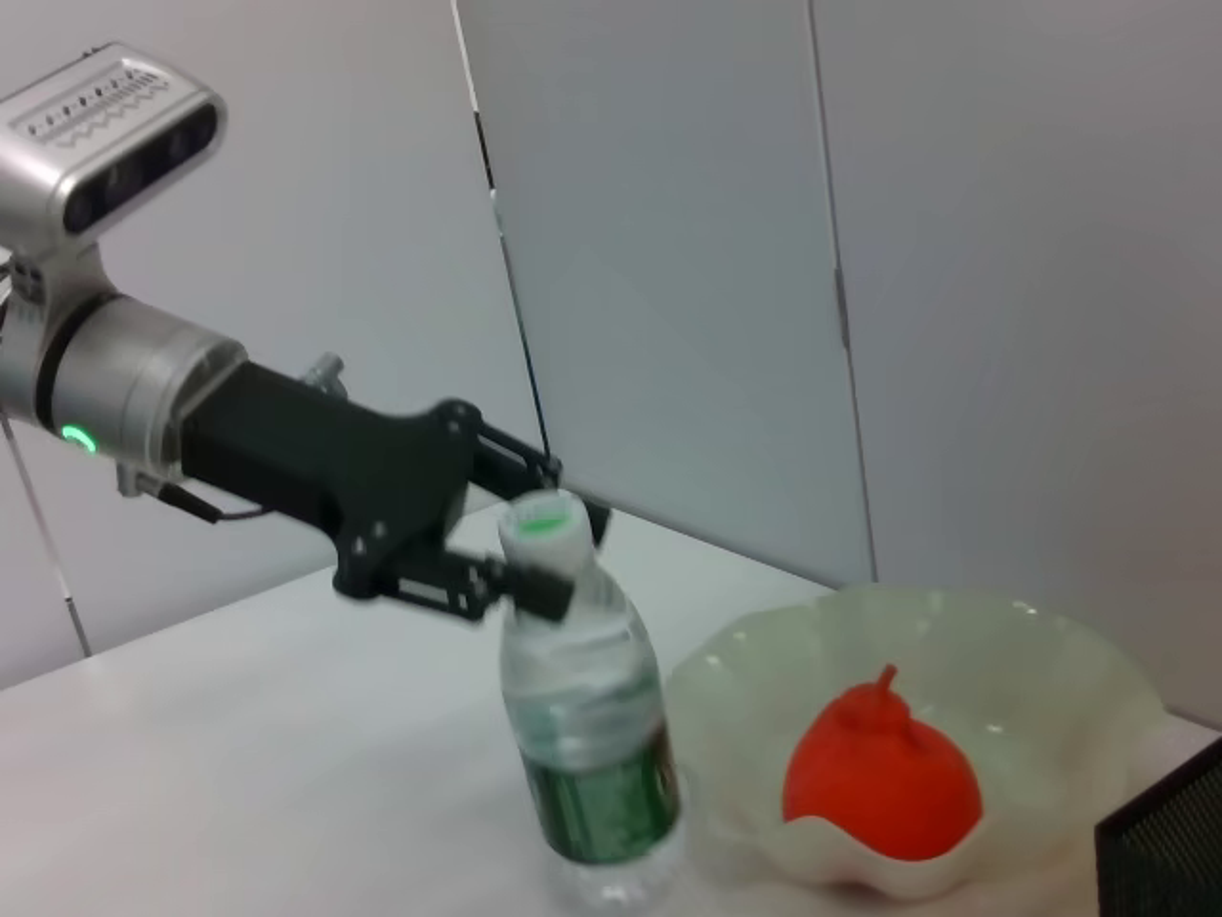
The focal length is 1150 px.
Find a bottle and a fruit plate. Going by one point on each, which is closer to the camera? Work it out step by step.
Bottle: pixel (579, 677), depth ≈ 46.3 cm
Fruit plate: pixel (1051, 711), depth ≈ 54.5 cm
Comparison: 46.3 < 54.5
Closer: bottle
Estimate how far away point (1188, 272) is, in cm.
48.7
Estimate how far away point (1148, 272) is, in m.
0.503
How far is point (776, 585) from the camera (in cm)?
78.0
